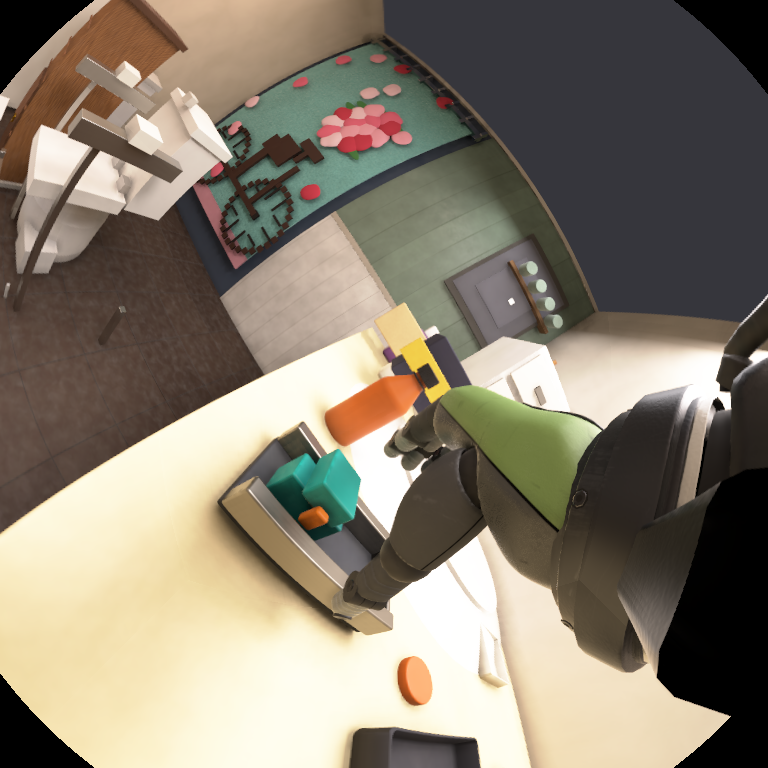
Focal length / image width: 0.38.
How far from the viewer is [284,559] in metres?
0.132

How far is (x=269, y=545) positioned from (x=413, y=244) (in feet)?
6.519

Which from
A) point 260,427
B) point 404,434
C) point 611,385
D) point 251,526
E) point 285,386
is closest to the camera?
point 251,526

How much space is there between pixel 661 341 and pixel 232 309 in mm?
2750

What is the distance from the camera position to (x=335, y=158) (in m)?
1.609

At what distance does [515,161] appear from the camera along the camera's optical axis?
1589mm

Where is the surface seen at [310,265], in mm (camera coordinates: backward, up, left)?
(-1861, 826, 512)

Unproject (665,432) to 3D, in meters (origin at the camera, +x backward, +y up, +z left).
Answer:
(-0.030, -0.008, -0.045)

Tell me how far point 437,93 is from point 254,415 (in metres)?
2.608

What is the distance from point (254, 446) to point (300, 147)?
7.654 ft

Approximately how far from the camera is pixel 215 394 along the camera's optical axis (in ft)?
4.656

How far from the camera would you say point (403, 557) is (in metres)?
0.090

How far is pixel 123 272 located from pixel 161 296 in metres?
0.294

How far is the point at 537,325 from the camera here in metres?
1.858

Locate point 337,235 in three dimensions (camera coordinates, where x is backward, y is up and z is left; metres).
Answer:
(-1.807, 1.027, 0.321)

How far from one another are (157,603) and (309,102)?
2764 mm

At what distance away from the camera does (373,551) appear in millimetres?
230

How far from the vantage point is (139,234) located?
120.8 centimetres

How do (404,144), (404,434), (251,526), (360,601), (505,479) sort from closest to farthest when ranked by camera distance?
(505,479) < (360,601) < (251,526) < (404,434) < (404,144)

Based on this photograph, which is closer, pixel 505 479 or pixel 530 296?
pixel 505 479

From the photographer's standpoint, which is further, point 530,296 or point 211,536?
point 530,296

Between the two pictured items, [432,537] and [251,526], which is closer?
[432,537]

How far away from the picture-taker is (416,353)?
1.877 ft
